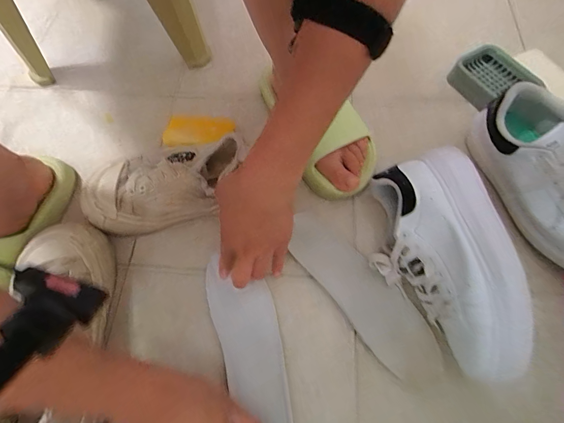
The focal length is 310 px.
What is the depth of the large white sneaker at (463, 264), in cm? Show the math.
Opposite edges: (399, 163), (505, 381)
Real size across the line of sight ≈ 27.4 cm
Apparent size = √((505 - 399)² + (381 - 163)²) = 242 px
Depth = focal length · real size / apparent size = 310 · 27.4 / 242 = 35.1 cm
